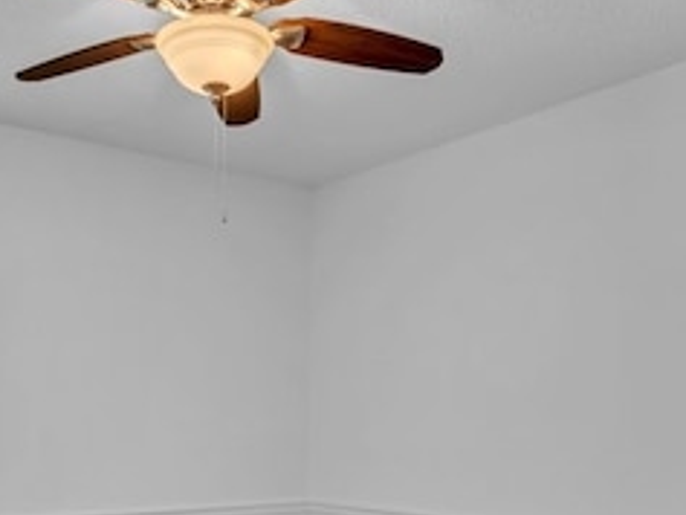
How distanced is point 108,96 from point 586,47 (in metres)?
1.62

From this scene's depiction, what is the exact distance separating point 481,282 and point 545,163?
52 cm

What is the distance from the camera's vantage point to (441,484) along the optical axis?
383 centimetres

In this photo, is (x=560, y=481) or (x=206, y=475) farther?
(x=206, y=475)

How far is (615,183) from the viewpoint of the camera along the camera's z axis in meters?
3.39

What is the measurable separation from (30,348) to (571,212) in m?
2.14

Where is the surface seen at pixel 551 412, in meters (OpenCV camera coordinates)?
(0.77, 0.59, 3.47)

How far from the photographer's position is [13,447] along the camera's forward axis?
3451 mm

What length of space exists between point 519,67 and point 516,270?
0.82 meters

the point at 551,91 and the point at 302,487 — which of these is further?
the point at 302,487

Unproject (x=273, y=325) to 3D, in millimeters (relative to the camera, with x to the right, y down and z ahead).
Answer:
(-344, 337, 4428)

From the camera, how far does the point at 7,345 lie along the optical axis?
137 inches

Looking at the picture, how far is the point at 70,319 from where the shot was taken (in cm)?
370

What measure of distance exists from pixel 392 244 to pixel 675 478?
64.3 inches

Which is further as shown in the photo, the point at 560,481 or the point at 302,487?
the point at 302,487

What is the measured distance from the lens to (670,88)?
3271 millimetres

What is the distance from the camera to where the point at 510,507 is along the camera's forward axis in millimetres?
3545

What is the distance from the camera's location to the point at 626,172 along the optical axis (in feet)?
11.0

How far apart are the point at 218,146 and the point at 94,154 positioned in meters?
0.52

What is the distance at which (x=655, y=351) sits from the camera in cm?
320

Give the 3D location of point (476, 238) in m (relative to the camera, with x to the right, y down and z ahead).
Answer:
(0.53, -0.06, 3.85)
